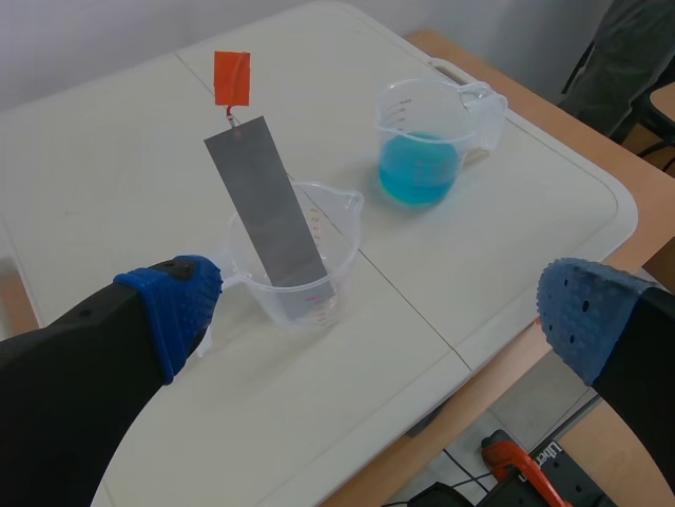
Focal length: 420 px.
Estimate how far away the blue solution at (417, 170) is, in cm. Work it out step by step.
Actual size ≈ 7.1 cm
Opposite edges: (380, 165), (455, 177)
Apparent size = √((455 - 380)² + (177 - 165)²) = 76 px
Distance = focal length × actual size / apparent size = 420 × 7.1 / 76 = 39.2 cm
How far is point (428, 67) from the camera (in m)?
0.538
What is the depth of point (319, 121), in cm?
47.3
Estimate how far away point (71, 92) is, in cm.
49.4
